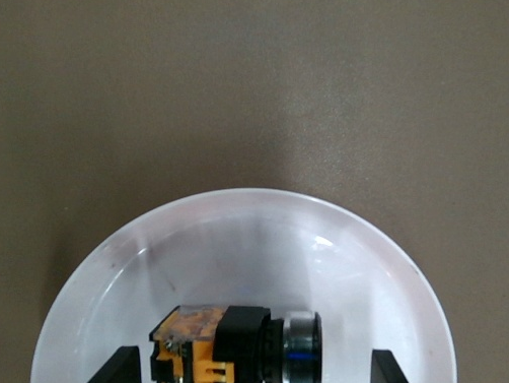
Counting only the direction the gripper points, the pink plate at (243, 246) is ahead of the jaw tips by 1.8 cm.
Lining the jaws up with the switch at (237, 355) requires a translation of 0.7 cm to the left and 0.8 cm up.
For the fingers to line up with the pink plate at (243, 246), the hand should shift 0.8 cm to the left.
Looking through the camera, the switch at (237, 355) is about 14.9 cm away.
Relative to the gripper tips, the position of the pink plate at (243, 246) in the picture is higher.
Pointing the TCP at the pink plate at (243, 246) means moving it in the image up.
